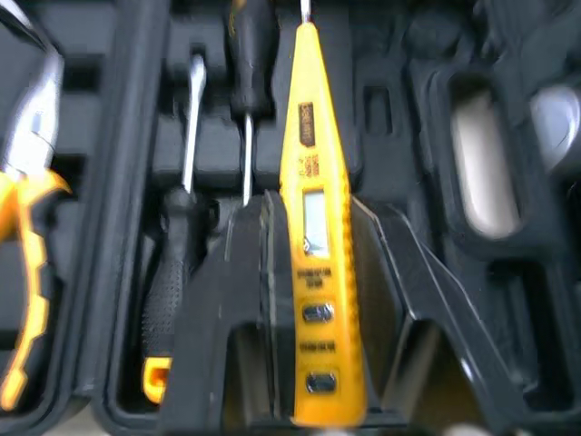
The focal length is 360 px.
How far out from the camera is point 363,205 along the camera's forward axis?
81 mm

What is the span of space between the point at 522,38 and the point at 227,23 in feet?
0.502

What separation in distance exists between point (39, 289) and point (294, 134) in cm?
11.6

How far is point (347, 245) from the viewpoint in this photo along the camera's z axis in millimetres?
85

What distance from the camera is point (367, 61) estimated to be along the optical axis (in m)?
0.185

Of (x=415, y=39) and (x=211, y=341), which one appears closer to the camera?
(x=211, y=341)

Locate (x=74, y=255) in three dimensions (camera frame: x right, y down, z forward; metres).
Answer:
(-0.086, 0.015, 0.140)

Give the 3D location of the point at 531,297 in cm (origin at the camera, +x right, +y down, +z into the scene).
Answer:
(9.9, 3.3, 14.5)

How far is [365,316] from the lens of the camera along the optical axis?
2.97 inches

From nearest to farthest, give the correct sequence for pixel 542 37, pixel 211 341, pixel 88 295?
pixel 211 341, pixel 88 295, pixel 542 37

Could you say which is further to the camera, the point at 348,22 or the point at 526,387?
the point at 348,22

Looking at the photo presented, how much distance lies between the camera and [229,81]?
0.572 ft

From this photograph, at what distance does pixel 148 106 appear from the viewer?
163 millimetres

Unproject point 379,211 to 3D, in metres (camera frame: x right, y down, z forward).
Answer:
(0.019, -0.001, 0.077)

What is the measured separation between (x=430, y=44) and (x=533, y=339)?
155 mm

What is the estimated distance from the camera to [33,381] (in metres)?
0.128

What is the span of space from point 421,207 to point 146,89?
0.139 meters

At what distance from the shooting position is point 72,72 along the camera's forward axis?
0.586 feet

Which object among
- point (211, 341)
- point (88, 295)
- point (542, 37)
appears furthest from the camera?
point (542, 37)

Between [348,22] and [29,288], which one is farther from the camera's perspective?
[348,22]

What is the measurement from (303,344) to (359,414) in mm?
18

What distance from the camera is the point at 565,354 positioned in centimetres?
13.5

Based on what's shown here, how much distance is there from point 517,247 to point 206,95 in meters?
0.156
